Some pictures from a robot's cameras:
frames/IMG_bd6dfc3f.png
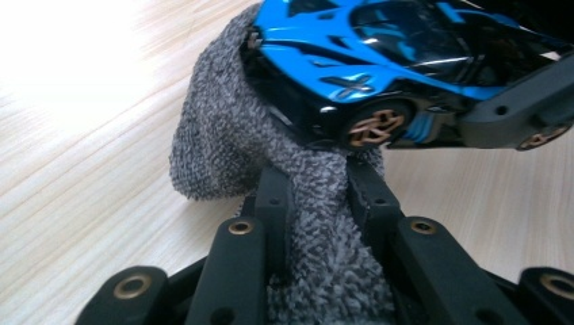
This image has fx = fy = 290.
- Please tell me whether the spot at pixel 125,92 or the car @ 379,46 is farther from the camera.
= spot at pixel 125,92
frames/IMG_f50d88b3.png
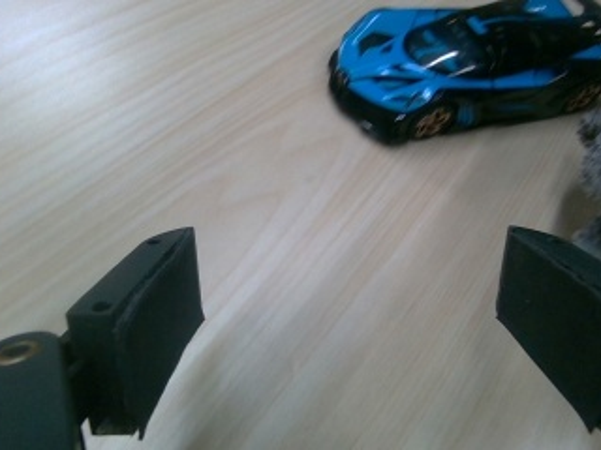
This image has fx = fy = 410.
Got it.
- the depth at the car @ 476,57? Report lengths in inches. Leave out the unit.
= 6.9
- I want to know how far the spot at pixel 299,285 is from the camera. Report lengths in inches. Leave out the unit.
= 5.6
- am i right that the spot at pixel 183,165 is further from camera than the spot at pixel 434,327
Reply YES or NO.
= YES
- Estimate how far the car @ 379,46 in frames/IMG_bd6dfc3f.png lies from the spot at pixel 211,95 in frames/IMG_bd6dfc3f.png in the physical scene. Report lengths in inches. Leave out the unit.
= 2.2
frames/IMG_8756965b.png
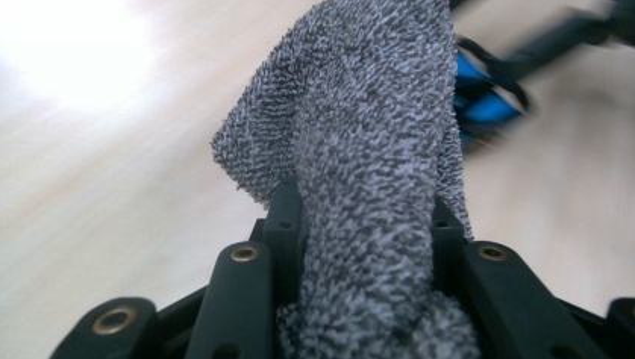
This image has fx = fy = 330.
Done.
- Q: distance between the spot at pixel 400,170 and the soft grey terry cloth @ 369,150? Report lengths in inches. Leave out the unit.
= 0.3
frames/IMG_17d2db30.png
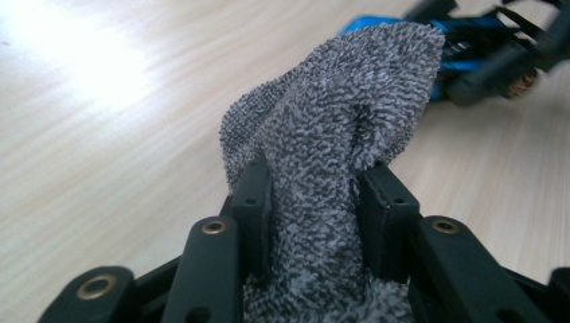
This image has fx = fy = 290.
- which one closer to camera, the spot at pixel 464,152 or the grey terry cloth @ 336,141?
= grey terry cloth @ 336,141
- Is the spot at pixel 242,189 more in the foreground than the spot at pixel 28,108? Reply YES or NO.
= YES
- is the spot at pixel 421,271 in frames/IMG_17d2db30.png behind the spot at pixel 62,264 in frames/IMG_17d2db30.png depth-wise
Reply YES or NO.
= NO
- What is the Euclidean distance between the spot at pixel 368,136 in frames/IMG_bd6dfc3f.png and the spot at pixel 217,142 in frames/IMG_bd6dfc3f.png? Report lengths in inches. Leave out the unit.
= 1.9
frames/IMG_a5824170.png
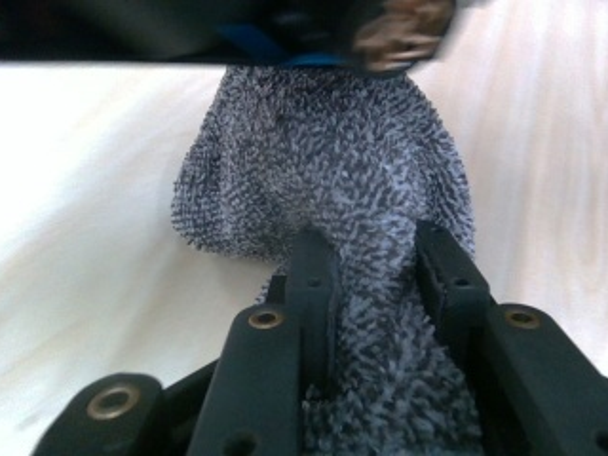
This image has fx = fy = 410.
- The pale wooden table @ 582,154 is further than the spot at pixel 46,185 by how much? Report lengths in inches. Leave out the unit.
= 2.1
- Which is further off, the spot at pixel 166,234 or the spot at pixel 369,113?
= spot at pixel 166,234
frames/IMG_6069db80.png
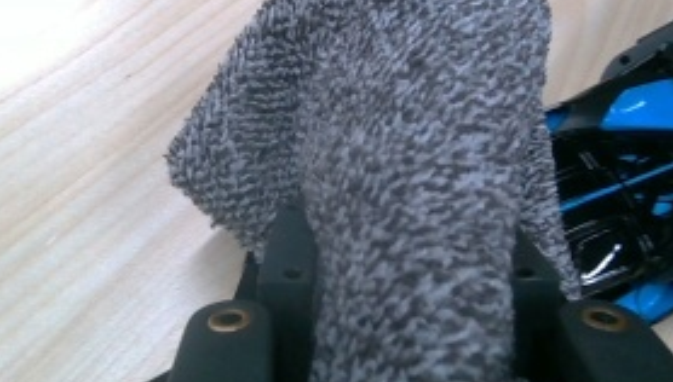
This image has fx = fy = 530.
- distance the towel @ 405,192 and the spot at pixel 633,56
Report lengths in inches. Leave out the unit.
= 5.1
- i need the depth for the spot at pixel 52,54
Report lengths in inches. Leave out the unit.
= 6.4
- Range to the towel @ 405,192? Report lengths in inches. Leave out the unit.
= 2.7
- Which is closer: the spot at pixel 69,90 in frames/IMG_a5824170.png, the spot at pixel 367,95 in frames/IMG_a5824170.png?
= spot at pixel 367,95 in frames/IMG_a5824170.png
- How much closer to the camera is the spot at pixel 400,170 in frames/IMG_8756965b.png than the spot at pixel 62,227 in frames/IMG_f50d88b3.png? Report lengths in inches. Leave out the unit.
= 3.0
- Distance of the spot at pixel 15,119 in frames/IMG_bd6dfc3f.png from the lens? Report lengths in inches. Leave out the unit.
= 7.0
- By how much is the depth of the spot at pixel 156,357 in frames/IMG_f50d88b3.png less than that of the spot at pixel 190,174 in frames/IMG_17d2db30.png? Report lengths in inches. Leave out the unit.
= 3.7
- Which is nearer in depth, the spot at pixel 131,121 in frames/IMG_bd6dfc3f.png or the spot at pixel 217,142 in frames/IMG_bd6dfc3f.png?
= spot at pixel 217,142 in frames/IMG_bd6dfc3f.png
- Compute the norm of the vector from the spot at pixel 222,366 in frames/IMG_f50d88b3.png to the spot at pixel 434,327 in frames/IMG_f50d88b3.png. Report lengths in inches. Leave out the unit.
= 2.8
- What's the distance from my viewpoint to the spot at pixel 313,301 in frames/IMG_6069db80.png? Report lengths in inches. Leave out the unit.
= 2.9
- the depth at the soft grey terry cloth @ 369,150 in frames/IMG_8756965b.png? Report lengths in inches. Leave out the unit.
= 2.7
